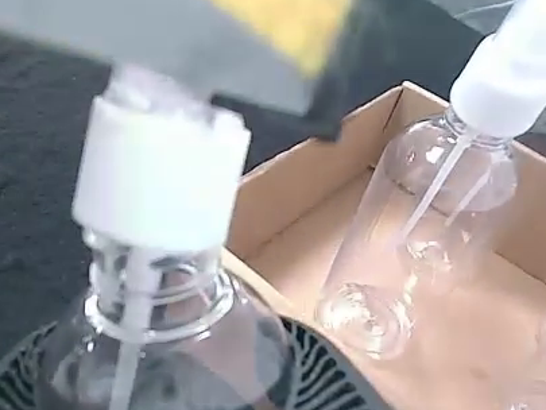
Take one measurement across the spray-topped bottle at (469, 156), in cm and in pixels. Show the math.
Real size ≈ 3.3 cm
Edges: (409, 127), (516, 179)
Size in the image = √((516 - 409)² + (179 - 127)²) = 119 px
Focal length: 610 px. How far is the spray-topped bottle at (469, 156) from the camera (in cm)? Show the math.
Depth = focal length × real size / size in the image = 610 × 3.3 / 119 = 16.9 cm
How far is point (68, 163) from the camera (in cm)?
27.9
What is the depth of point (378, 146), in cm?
30.5
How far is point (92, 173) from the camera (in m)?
0.08
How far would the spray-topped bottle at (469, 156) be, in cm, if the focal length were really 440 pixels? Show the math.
Depth = focal length × real size / size in the image = 440 × 3.3 / 119 = 12.2 cm
